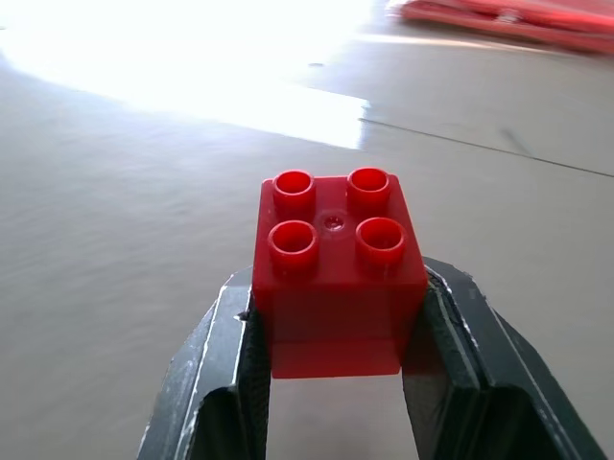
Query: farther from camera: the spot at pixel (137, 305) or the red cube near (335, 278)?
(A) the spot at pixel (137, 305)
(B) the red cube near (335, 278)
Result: (A)
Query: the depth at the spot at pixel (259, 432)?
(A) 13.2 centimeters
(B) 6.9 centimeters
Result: (B)
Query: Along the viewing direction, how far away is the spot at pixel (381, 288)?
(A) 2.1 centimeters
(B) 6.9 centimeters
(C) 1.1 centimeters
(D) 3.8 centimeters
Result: (B)
